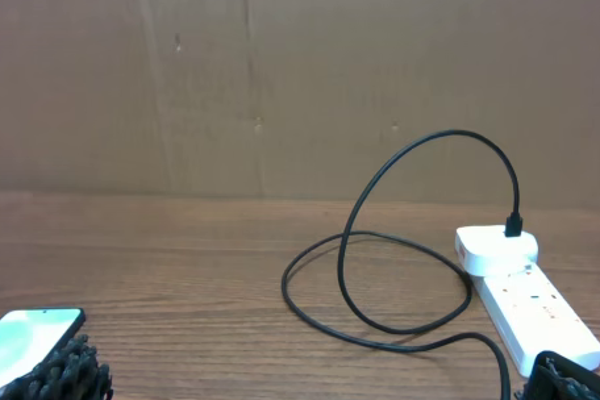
Please estimate how far the phone lies ahead of the gripper tips along its pointing axis.
1) 221 millimetres
2) 437 millimetres
3) 57 millimetres
4) 112 millimetres
-> 1
Which way should the end effector shift to line up with the phone, left or right?
1) left
2) right
-> 1
